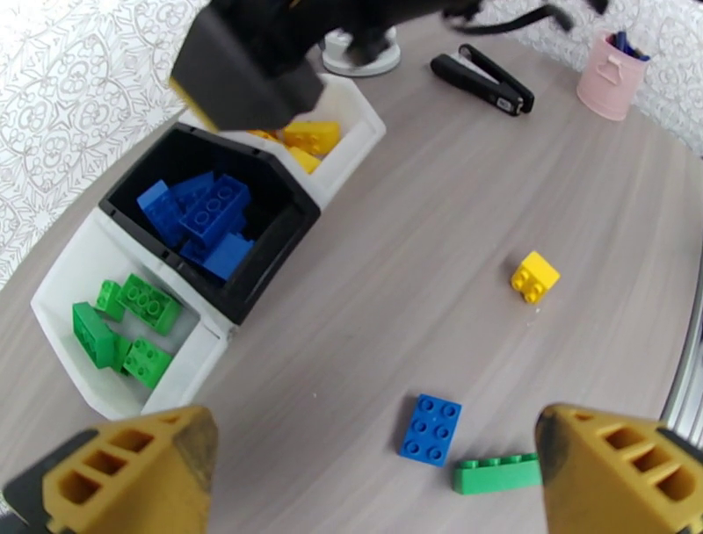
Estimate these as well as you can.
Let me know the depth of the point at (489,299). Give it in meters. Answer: Approx. 0.298m
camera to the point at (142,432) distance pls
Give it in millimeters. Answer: Approx. 69mm
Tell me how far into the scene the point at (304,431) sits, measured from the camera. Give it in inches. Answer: Approx. 9.8in
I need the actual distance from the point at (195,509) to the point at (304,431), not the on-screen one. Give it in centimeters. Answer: Approx. 18.8cm
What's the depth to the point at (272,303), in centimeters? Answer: Approx. 30.2cm
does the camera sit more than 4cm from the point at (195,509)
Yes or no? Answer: Yes
